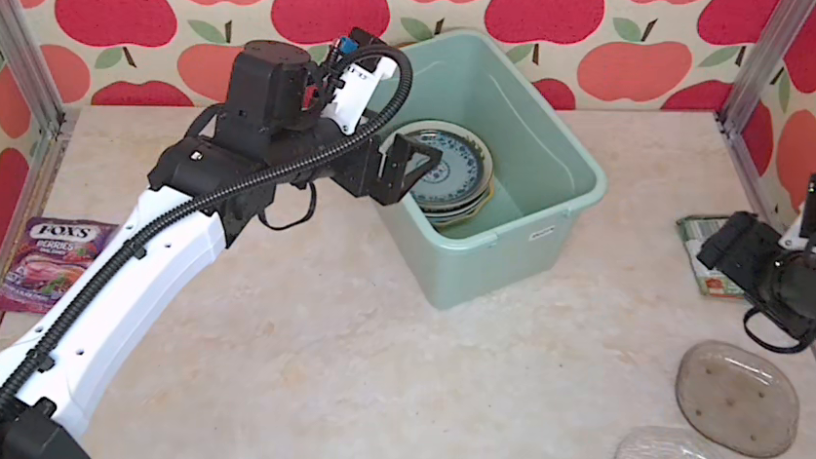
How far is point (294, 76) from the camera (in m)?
0.585
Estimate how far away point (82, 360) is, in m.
0.453
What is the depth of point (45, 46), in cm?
117.2
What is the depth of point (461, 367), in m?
0.941
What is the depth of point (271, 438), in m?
0.886
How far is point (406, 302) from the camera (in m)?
1.004
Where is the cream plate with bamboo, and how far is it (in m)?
(477, 208), 1.073 m
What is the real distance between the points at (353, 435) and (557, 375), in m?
0.280
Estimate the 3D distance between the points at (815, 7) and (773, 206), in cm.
31.6
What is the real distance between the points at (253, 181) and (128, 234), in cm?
9.8
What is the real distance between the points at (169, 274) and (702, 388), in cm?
73.8
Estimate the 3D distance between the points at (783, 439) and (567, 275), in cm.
32.2
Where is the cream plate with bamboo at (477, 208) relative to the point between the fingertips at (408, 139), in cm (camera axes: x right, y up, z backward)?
12.8, -8.4, -32.2
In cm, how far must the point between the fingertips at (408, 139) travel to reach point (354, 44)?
14.6
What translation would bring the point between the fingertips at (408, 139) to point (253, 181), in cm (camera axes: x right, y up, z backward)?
-12.9, -4.4, 23.3
